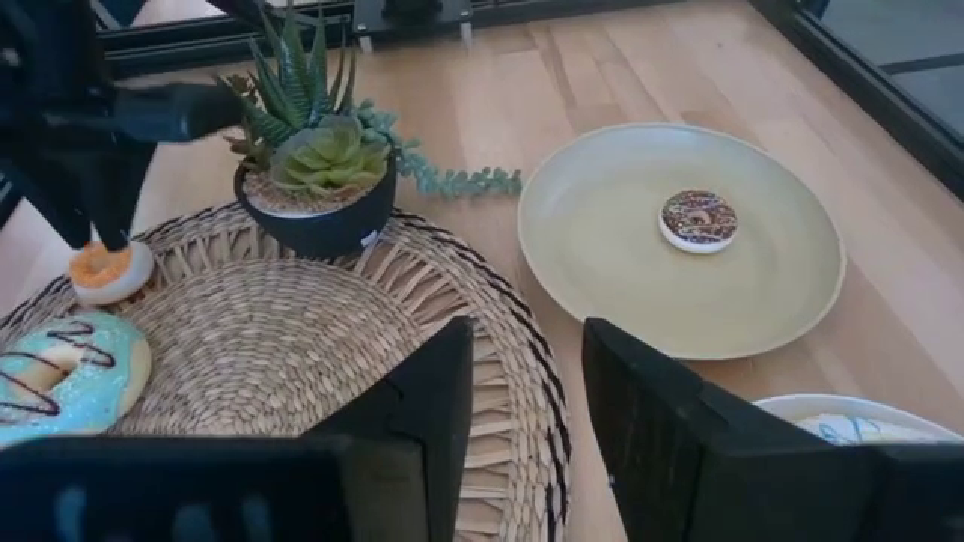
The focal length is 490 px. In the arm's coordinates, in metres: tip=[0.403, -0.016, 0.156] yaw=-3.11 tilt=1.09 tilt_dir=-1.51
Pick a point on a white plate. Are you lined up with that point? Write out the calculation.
White plate: pixel (859, 429)
Spot straight below the gripper: (526, 533)
Error right in the image ≈ 0.151 m
Error up in the image ≈ 0.031 m
Image right, in the arm's axes = (cos(yaw), sin(yaw)) = (cos(-3.11), sin(-3.11)) = (-1.000, -0.032)
Image up, in the arm's axes = (-sin(yaw), cos(yaw)) = (0.032, -1.000)
Move = error right * image right + error up * image up = 0.151 * (-1.000, -0.032) + 0.031 * (0.032, -1.000) = (-0.150, -0.036) m
Target = tip + move = (0.403, -0.016) + (-0.150, -0.036) = (0.253, -0.052) m
Distance to move = sqrt((-0.150)^2 + (-0.036)^2) = 0.154 m
Lined up (within 0.02 m)? 0.154 >= 0.02, so no
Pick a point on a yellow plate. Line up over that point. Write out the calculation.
Yellow plate: pixel (633, 286)
Spot straight below the gripper: (526, 533)
Error right in the image ≈ 0.075 m
Error up in the image ≈ 0.136 m
Image right, in the arm's axes = (cos(yaw), sin(yaw)) = (cos(-3.11), sin(-3.11)) = (-1.000, -0.032)
Image up, in the arm's axes = (-sin(yaw), cos(yaw)) = (0.032, -1.000)
Move = error right * image right + error up * image up = 0.075 * (-1.000, -0.032) + 0.136 * (0.032, -1.000) = (-0.071, -0.138) m
Target = tip + move = (0.403, -0.016) + (-0.071, -0.138) = (0.332, -0.154) m
Distance to move = sqrt((-0.071)^2 + (-0.138)^2) = 0.155 m
Lined up already (within 0.02 m)? 0.155 >= 0.02, so no
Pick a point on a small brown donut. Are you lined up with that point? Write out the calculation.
Small brown donut: pixel (698, 219)
Spot straight below the gripper: (526, 533)
Error right in the image ≈ 0.124 m
Error up in the image ≈ 0.177 m
Image right, in the arm's axes = (cos(yaw), sin(yaw)) = (cos(-3.11), sin(-3.11)) = (-1.000, -0.032)
Image up, in the arm's axes = (-sin(yaw), cos(yaw)) = (0.032, -1.000)
Move = error right * image right + error up * image up = 0.124 * (-1.000, -0.032) + 0.177 * (0.032, -1.000) = (-0.118, -0.181) m
Target = tip + move = (0.403, -0.016) + (-0.118, -0.181) = (0.285, -0.197) m
Distance to move = sqrt((-0.118)^2 + (-0.181)^2) = 0.216 m
Lined up (within 0.02 m)? 0.216 >= 0.02, so no
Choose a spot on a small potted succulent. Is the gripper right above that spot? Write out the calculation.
Small potted succulent: pixel (315, 166)
Spot straight below the gripper: (526, 533)
Error right in the image ≈ -0.111 m
Error up in the image ≈ 0.174 m
Image right, in the arm's axes = (cos(yaw), sin(yaw)) = (cos(-3.11), sin(-3.11)) = (-1.000, -0.032)
Image up, in the arm's axes = (-sin(yaw), cos(yaw)) = (0.032, -1.000)
Move = error right * image right + error up * image up = -0.111 * (-1.000, -0.032) + 0.174 * (0.032, -1.000) = (0.117, -0.170) m
Target = tip + move = (0.403, -0.016) + (0.117, -0.170) = (0.520, -0.186) m
Distance to move = sqrt(0.117^2 + (-0.170)^2) = 0.206 m
Lined up (within 0.02 m)? 0.206 >= 0.02, so no
